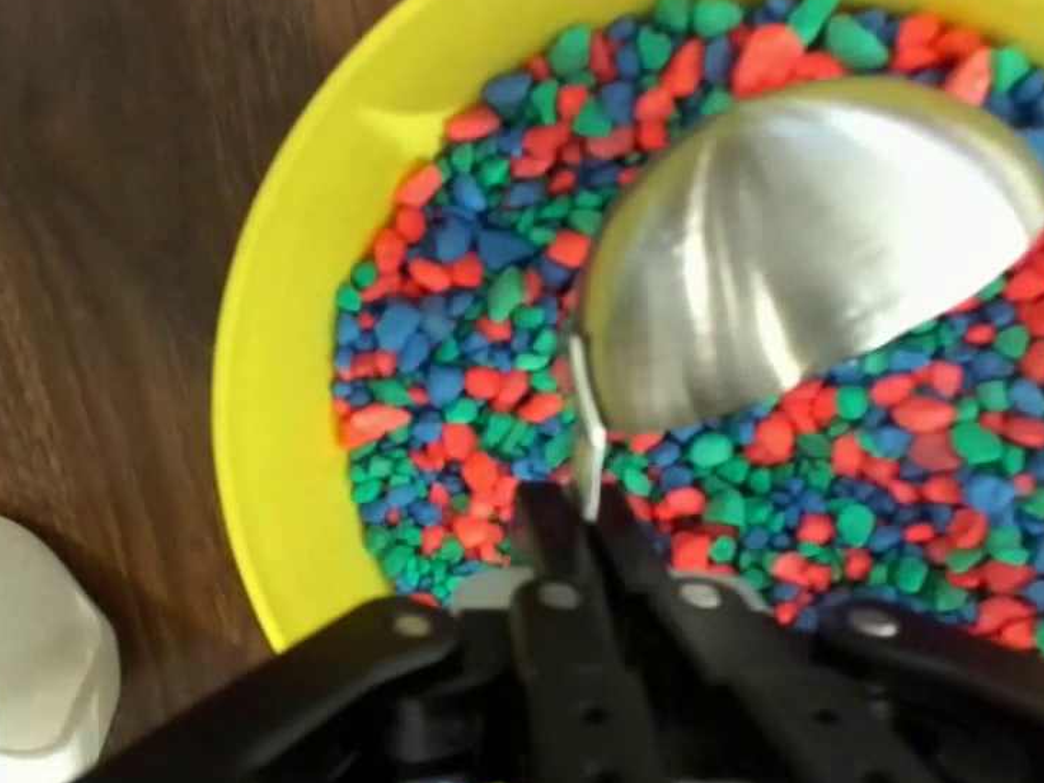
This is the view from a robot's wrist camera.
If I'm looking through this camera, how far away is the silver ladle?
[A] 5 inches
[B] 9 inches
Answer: A
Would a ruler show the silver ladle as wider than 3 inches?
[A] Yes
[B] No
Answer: B
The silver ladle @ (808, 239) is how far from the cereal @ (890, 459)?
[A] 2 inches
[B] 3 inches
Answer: B
